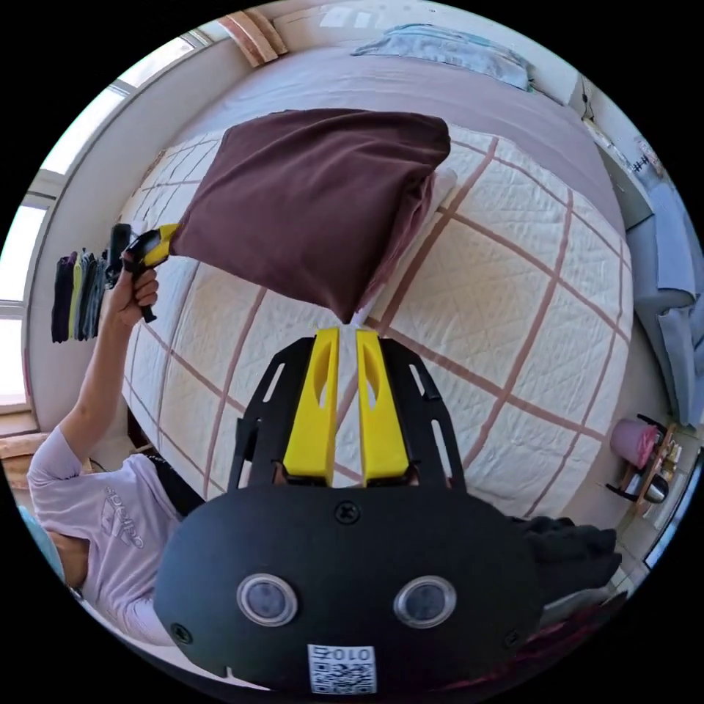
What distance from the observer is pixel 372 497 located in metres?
0.048

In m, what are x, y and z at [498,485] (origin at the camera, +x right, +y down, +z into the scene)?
(0.221, 0.190, 0.230)

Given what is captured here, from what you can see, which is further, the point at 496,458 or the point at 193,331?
the point at 193,331

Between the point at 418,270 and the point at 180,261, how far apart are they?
49.8 cm

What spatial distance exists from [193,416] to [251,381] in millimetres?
177

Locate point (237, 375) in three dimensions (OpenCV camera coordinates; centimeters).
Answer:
(-18.6, 2.6, 30.2)

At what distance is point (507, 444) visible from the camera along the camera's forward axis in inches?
9.02

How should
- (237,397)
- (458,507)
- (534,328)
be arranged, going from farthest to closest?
1. (237,397)
2. (534,328)
3. (458,507)

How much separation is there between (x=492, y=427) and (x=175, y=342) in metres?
0.586

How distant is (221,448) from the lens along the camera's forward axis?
1.028 ft

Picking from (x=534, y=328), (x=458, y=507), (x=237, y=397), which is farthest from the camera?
(x=237, y=397)

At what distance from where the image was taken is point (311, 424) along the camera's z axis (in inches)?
2.85

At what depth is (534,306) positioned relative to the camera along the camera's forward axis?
0.218 meters

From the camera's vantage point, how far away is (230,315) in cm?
30.5

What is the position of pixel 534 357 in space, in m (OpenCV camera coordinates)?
(0.254, -0.003, 0.221)

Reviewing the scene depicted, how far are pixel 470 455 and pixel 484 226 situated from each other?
13.00 inches

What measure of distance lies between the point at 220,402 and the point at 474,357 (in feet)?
1.318

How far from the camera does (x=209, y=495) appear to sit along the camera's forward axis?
1.075 ft

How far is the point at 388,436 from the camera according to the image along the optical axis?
70mm

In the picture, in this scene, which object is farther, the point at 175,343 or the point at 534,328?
the point at 175,343

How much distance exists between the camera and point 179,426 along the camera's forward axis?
1.107 feet

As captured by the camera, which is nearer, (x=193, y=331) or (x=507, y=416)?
(x=507, y=416)

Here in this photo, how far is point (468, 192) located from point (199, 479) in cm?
75.5
